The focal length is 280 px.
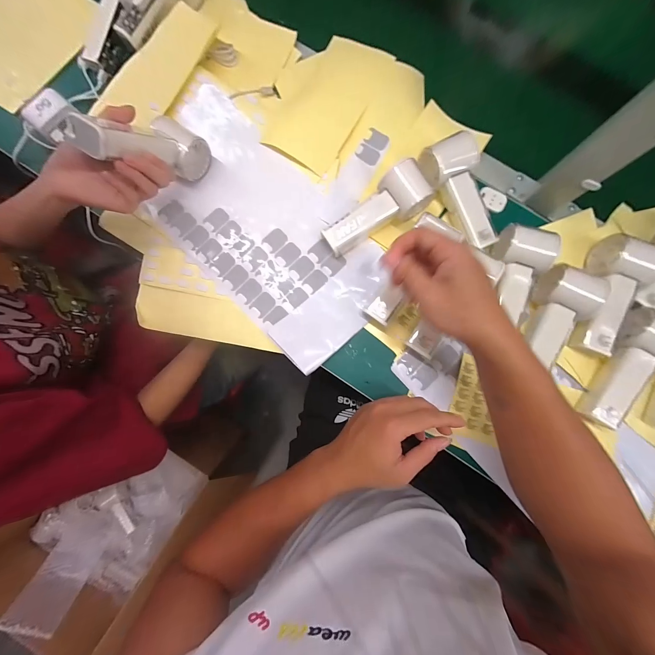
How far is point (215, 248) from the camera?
38.2 cm

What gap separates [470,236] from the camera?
0.366 m

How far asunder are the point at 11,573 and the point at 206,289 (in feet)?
3.386

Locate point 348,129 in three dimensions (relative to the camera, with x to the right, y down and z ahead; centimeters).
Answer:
(3.1, -28.9, 40.3)

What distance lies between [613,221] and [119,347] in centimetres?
75.4

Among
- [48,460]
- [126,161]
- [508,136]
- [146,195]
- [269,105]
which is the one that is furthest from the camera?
[508,136]

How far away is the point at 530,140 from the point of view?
0.929m

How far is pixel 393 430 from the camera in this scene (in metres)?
0.268

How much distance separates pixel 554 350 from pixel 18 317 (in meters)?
0.612

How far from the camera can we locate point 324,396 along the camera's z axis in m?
0.532

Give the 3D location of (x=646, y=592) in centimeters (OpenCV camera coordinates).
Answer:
(24.2, 20.1, 21.0)

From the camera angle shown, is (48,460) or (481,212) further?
(481,212)

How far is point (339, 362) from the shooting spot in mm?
367

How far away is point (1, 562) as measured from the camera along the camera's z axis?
0.716 meters

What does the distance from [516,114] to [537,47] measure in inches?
6.43

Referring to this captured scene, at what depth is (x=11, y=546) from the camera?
2.398ft

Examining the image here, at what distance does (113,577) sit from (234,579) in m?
0.820

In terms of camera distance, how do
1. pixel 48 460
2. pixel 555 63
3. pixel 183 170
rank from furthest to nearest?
1. pixel 555 63
2. pixel 183 170
3. pixel 48 460

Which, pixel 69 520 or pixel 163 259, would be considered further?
pixel 69 520

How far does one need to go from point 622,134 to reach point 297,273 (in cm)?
37.2

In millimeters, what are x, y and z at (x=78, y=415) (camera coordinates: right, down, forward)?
(-242, 86, 269)

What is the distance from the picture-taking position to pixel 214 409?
76.4 centimetres

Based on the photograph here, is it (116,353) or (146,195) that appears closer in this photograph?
(146,195)
